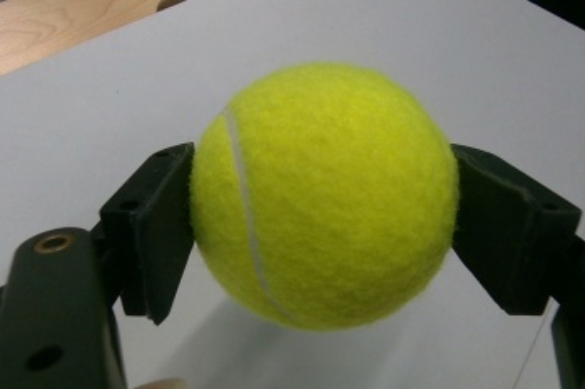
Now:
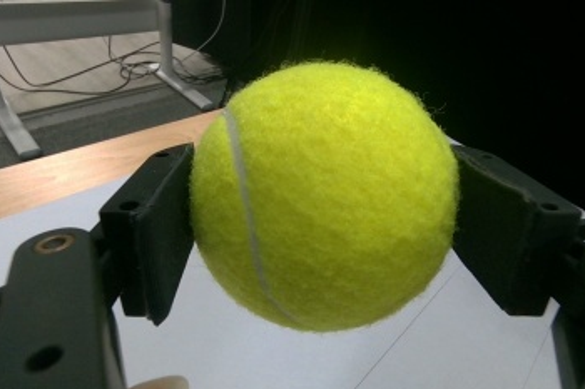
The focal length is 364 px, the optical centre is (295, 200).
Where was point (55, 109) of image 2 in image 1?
out of view
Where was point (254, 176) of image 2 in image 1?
moved
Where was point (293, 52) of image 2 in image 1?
out of view
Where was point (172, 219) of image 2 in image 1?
on the gripper
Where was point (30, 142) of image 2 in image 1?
out of view
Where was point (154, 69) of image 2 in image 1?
out of view
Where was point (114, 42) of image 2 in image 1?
out of view
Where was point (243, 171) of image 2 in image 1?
moved
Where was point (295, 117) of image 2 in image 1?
moved
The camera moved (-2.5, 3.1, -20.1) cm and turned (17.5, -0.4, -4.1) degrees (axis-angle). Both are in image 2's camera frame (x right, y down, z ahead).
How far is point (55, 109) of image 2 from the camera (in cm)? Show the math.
In image 1: out of view, so can't triangulate
Estimated depth ≈ 163.0 cm
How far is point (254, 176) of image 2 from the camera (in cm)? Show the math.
In image 1: it moved, so can't triangulate
Estimated depth ≈ 6.3 cm
